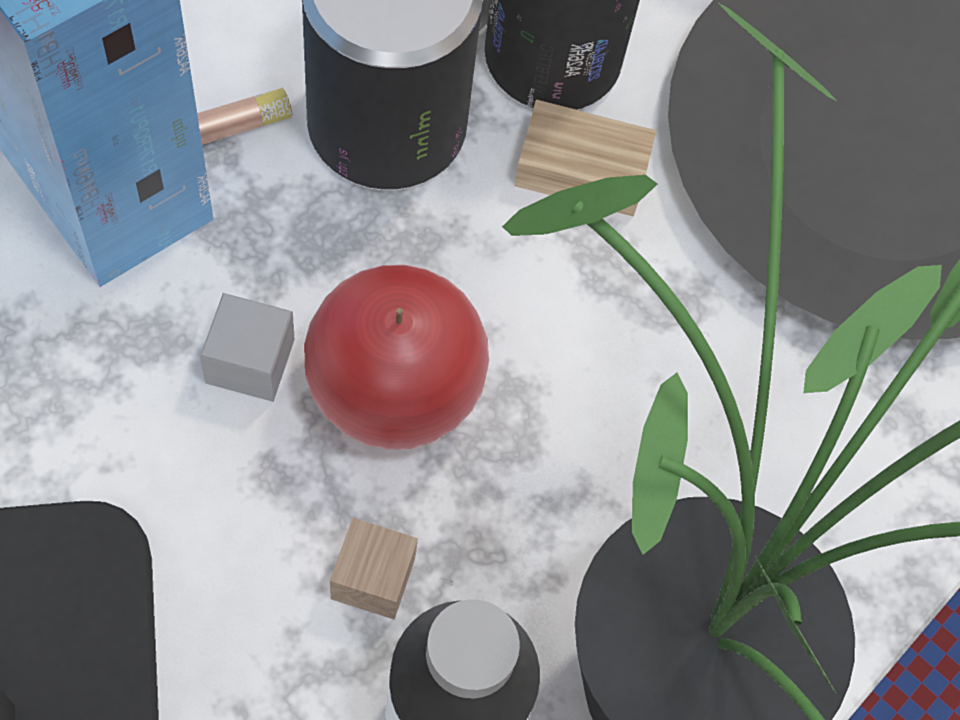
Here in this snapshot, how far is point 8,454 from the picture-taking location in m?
0.72

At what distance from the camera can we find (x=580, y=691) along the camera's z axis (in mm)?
696

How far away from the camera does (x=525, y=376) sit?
2.457 feet

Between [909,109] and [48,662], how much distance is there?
464 millimetres

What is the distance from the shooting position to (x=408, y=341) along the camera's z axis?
2.215 ft

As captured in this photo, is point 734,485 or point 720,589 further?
point 734,485

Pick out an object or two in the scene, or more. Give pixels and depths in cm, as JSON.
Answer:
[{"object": "block", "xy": [580, 150], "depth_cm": 77.0}, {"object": "cube", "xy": [373, 568], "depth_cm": 68.1}]

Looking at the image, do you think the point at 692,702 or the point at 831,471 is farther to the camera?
the point at 692,702

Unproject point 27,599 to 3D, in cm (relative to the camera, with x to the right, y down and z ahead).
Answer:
(-18.1, 9.6, 68.5)

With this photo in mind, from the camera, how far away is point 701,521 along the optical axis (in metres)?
0.63

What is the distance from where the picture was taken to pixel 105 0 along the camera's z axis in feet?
1.92

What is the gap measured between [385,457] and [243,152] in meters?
0.16

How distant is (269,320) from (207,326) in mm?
43

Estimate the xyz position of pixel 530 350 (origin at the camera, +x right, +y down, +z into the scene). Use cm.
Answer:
(2.2, -0.4, 75.4)

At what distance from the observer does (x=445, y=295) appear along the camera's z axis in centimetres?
69.0

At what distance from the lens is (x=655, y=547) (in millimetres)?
626

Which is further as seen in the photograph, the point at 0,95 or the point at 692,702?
the point at 0,95

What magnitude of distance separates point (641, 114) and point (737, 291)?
0.10 metres
